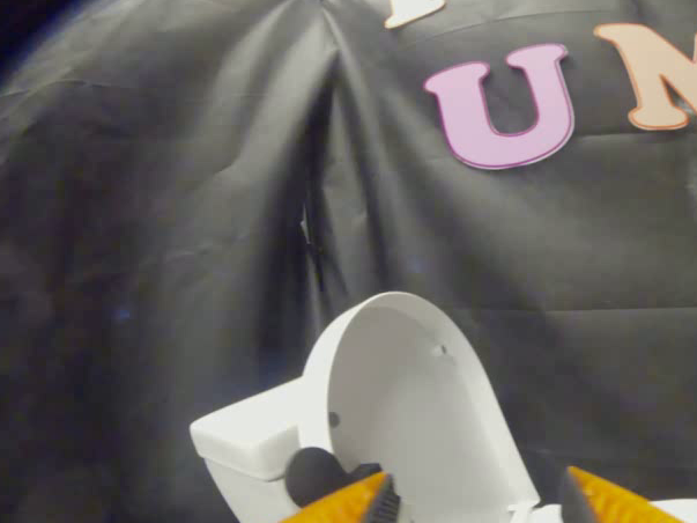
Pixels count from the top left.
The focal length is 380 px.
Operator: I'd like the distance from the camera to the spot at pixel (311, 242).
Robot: 83.9 cm from the camera.
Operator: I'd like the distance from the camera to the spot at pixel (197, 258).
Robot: 62.3 cm from the camera.
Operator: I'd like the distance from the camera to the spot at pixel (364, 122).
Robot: 91.7 cm from the camera.
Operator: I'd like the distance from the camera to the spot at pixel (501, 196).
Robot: 73.4 cm from the camera.
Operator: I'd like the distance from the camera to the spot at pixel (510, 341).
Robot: 70.6 cm from the camera.
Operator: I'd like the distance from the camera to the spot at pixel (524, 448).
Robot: 67.1 cm from the camera.
